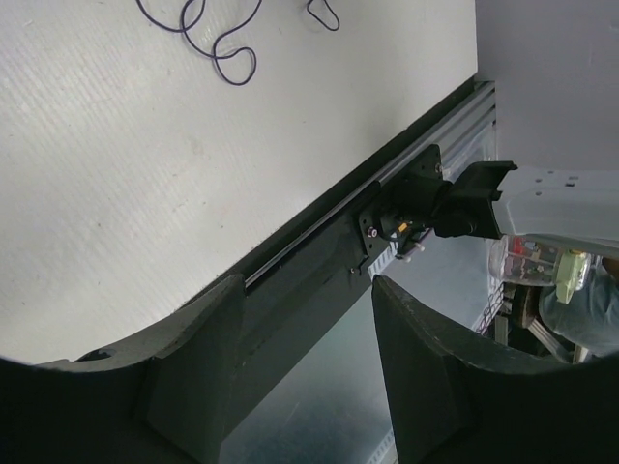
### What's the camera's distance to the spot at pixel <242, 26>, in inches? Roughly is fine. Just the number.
12

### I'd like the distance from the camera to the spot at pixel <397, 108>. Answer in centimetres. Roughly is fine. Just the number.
48

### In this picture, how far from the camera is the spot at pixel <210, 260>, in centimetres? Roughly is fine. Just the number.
34

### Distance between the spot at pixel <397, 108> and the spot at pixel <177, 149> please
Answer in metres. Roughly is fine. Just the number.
0.30

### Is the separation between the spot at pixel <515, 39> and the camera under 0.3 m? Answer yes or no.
no

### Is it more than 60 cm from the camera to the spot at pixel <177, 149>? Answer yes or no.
no

